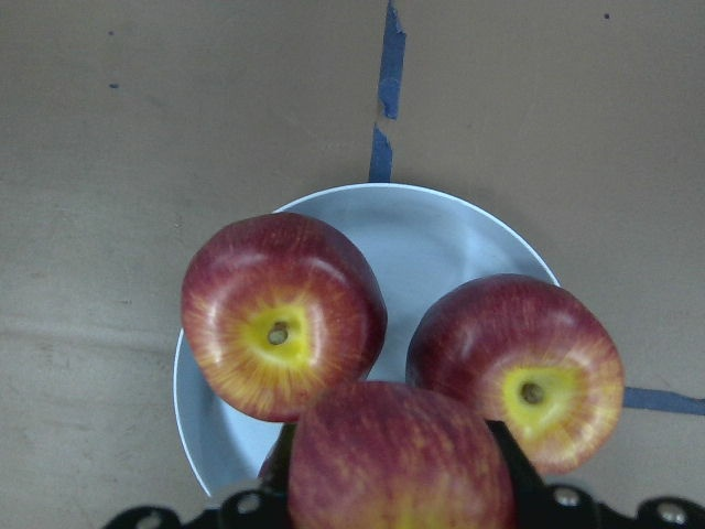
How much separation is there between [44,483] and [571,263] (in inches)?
11.12

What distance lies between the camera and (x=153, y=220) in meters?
0.245

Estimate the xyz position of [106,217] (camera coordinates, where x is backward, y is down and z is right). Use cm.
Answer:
(-24.5, -2.3, -11.9)

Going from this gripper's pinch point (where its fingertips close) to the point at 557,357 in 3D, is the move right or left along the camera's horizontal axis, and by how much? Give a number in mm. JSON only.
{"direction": "right", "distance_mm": 57}

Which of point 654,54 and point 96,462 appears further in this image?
point 96,462

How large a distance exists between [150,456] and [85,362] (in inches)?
2.25

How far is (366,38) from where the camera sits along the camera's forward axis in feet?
0.770

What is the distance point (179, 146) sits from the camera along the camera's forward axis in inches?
9.49

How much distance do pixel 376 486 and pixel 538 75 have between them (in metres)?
0.197

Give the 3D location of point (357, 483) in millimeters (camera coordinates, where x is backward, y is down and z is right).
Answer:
(-118, 50, 1)

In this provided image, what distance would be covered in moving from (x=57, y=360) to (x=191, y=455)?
8.5 cm

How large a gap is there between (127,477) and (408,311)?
0.539 ft

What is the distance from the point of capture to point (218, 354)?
17.5cm

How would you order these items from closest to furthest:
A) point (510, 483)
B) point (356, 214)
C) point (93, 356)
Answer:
point (510, 483), point (356, 214), point (93, 356)

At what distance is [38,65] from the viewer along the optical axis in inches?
9.42

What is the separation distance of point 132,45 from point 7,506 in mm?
238

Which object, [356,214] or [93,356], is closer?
[356,214]

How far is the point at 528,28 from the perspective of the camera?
0.762 ft

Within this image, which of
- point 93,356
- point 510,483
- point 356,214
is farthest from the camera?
point 93,356

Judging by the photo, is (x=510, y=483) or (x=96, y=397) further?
(x=96, y=397)

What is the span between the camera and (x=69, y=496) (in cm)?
25.8

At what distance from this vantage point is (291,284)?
0.173 metres

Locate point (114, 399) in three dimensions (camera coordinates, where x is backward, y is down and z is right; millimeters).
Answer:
(-253, 66, -119)

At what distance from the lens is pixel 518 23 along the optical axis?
0.232 m

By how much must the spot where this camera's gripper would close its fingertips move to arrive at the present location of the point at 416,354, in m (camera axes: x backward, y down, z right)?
(-0.040, -0.023, 0.012)

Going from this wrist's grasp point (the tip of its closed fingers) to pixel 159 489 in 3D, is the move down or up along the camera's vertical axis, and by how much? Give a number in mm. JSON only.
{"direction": "down", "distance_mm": 55}

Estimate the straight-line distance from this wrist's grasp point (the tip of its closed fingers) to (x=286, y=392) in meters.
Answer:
0.041
